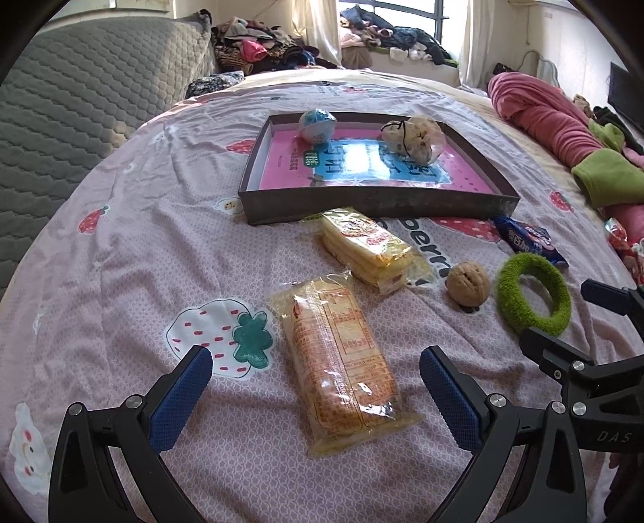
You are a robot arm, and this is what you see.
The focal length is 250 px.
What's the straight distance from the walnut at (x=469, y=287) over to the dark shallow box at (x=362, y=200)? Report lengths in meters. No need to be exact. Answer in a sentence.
They're about 0.12 metres apart.
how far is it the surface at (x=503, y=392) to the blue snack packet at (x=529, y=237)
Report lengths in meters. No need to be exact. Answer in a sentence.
The distance is about 0.15 metres.
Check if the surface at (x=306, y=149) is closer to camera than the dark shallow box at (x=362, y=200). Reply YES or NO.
NO.
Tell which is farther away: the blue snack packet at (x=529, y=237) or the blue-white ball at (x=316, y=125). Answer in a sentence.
I think the blue-white ball.
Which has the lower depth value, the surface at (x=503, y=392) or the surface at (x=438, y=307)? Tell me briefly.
Should be the surface at (x=503, y=392).
